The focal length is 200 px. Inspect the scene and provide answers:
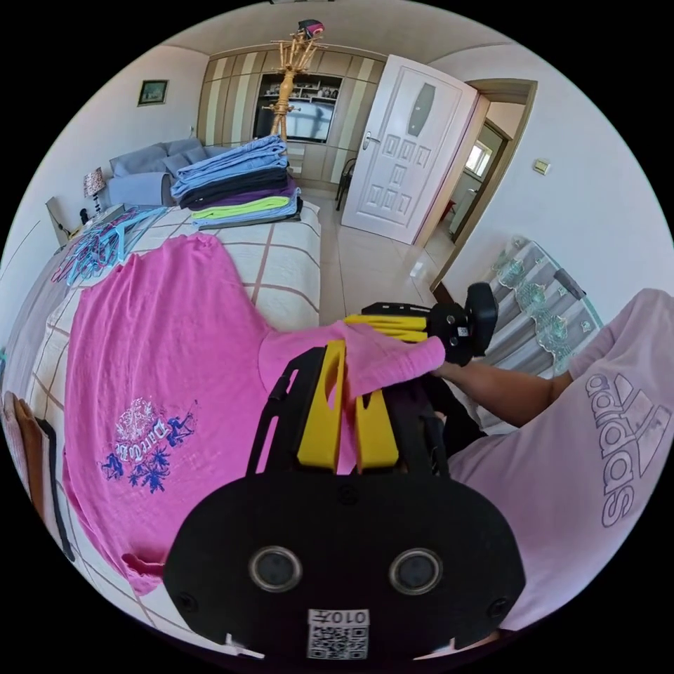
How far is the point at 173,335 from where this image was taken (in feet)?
1.142

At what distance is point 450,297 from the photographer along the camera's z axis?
1.681m

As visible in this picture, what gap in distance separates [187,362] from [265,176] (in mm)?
680

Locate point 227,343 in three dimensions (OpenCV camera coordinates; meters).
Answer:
(-0.230, 0.000, 0.369)

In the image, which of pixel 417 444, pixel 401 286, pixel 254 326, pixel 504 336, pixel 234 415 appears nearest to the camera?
pixel 417 444

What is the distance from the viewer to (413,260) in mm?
2315

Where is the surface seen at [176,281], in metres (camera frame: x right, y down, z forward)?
(-0.469, -0.178, 0.435)

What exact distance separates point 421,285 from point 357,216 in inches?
49.78

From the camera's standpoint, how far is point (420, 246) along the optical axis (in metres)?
2.653

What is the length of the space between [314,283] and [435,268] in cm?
234.5

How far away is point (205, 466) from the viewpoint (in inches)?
9.30

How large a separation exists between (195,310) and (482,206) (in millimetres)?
2007

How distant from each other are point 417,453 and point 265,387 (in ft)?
1.048

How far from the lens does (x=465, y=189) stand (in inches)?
113.66

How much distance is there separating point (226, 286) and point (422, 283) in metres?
2.053

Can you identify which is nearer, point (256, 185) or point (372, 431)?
point (372, 431)

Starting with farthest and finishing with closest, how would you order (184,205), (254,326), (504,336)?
(504,336), (184,205), (254,326)

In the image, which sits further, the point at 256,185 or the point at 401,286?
the point at 401,286

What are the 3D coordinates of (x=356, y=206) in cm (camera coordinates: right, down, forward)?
(21.7, -175.3, 216.6)

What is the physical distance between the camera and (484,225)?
117.5cm

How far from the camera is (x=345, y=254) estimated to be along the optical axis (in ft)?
6.465

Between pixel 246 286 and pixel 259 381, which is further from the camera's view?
pixel 246 286

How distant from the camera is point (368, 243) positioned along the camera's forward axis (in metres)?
2.255
